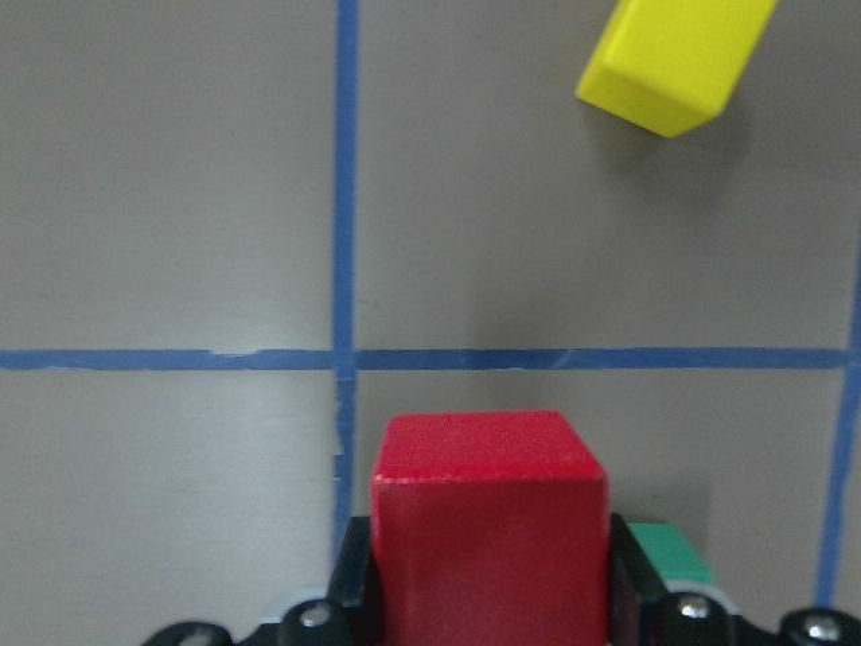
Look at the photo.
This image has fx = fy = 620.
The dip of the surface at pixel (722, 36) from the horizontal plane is 0 deg.
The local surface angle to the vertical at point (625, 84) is 2 deg.
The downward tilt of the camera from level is 84 deg.
